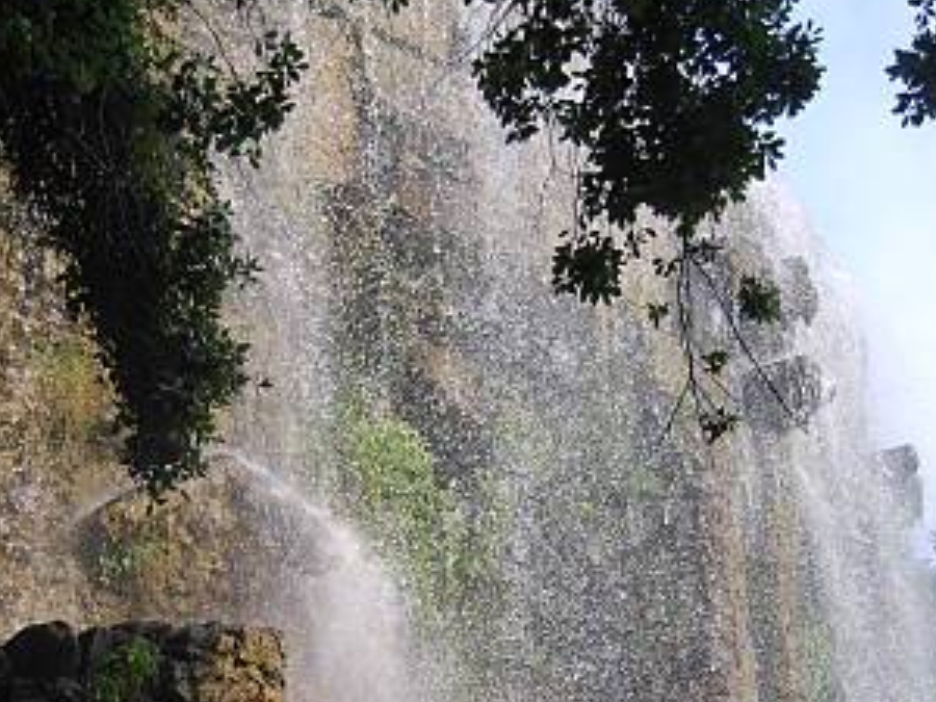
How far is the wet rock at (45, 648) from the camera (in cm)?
827.3
